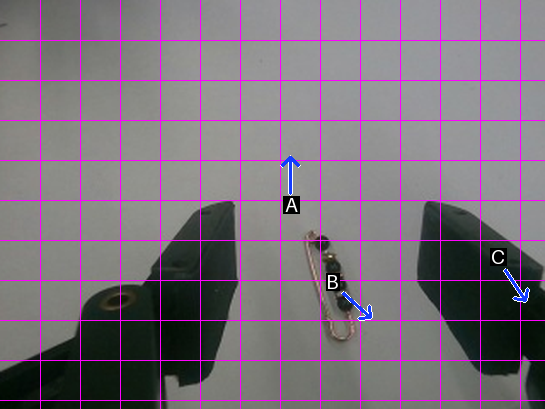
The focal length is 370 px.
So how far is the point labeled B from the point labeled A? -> ~9.6 centimetres
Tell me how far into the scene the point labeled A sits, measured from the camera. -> ~21.0 centimetres
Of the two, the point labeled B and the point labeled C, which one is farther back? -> the point labeled B
